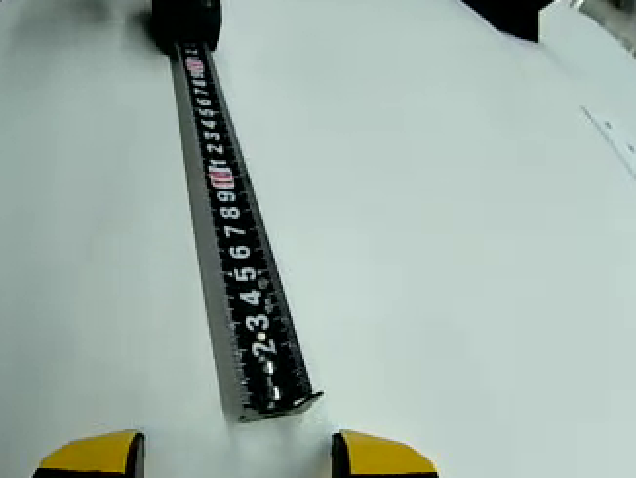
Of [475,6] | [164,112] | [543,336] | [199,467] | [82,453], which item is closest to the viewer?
[82,453]

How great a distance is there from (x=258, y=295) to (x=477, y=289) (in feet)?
0.339

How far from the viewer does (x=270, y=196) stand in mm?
184

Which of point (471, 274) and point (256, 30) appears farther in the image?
point (256, 30)

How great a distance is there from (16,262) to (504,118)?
319 millimetres

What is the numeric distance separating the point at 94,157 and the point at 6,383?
0.114 metres

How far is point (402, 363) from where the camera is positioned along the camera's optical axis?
153mm

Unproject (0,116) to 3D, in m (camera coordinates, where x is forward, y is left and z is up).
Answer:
(0.177, 0.178, 0.072)

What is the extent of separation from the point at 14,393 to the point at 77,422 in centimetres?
2.6

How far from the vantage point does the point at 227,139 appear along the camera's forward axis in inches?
7.40

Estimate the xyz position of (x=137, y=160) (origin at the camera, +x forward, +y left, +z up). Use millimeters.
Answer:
(180, 85, 37)

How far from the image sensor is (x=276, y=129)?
8.32 inches

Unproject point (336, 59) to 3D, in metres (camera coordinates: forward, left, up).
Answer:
(0.270, -0.017, 0.124)

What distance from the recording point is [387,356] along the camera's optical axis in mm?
154

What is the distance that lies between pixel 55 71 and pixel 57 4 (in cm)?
13.8

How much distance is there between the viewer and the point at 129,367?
126 millimetres

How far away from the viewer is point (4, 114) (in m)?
0.178

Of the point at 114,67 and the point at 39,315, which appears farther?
the point at 114,67

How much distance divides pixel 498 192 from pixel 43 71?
0.958 feet

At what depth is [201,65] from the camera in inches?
8.82

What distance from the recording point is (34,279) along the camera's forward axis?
13.3 cm

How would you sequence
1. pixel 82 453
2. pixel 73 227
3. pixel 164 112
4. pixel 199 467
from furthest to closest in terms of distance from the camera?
pixel 164 112 > pixel 73 227 > pixel 199 467 > pixel 82 453

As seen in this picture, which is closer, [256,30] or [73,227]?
[73,227]
